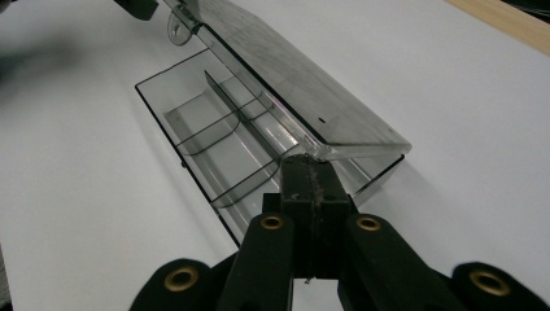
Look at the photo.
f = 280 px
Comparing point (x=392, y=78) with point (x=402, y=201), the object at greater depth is point (x=392, y=78).
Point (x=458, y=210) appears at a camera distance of 213 mm.
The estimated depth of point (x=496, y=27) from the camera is 315 mm.
